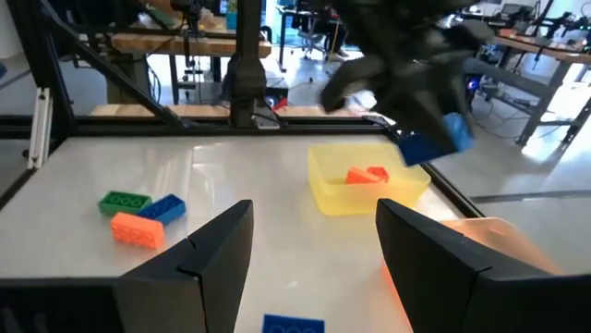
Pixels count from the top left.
### How far into the scene is the spot at (175, 160), counting from the camera? Reply in plain English.
From the viewpoint of this photo, the spot at (175, 160) is 22.7 inches away.

### What's the z-distance of the spot at (287, 248) from the camera? Reply in plain English.
The distance between the lens and the spot at (287, 248) is 16.4 inches.

### Let me know the depth of the spot at (424, 230). Reply in plain English.
The distance between the lens and the spot at (424, 230) is 3.1 inches.

### Estimate the camera's range to the spot at (416, 149). Reply in plain English.
The camera sees the spot at (416, 149) at a depth of 10.8 inches.

### Depth of the spot at (426, 179) from the viewer? Reply in plain English.
From the viewpoint of this photo, the spot at (426, 179) is 18.9 inches away.

